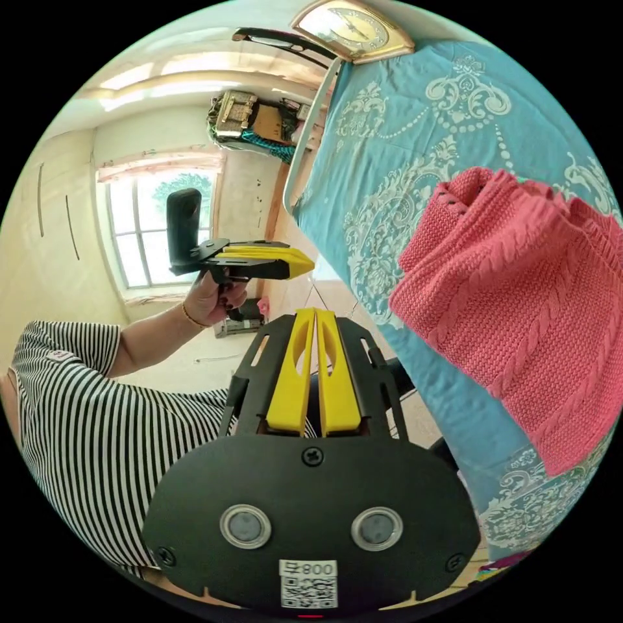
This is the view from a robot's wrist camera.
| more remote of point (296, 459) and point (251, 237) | point (251, 237) |
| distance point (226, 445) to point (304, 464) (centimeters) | 2.5 |
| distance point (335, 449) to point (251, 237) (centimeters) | 312.2 |
